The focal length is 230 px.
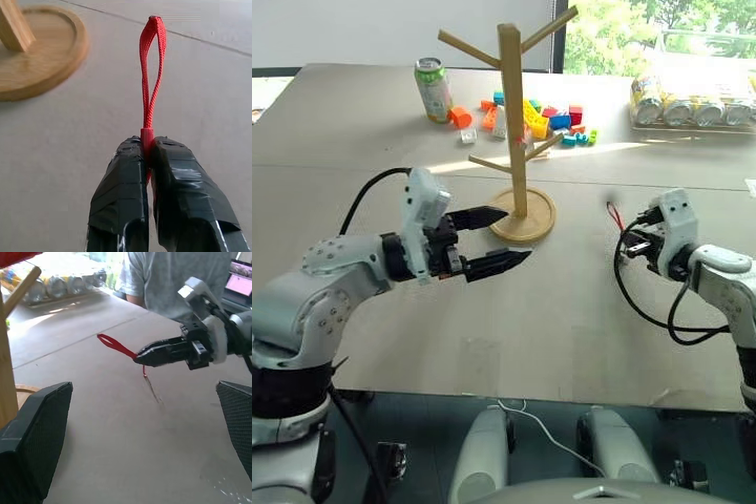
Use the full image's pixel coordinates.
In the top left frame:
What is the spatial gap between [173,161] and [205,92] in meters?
0.140

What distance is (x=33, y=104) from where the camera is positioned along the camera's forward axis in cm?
20.4

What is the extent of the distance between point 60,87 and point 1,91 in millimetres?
50

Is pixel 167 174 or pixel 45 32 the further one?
pixel 45 32

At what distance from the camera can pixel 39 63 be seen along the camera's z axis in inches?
8.52

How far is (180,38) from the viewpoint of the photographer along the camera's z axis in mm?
240

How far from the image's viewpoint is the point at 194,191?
0.201 feet

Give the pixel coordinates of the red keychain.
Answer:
[150, 72]

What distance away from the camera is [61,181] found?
159 millimetres

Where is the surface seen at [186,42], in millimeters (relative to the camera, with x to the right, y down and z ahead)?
(60, -84, 235)

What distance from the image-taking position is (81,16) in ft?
0.916

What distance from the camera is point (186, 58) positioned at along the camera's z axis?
0.726 ft

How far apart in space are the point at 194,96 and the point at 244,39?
94mm

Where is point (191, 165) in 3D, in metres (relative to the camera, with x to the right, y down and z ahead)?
(0.020, 0.012, 0.070)

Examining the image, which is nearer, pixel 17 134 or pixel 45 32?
pixel 17 134

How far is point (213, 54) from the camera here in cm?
22.2

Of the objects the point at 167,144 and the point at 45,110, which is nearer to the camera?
the point at 167,144

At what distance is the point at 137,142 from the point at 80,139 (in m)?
0.096
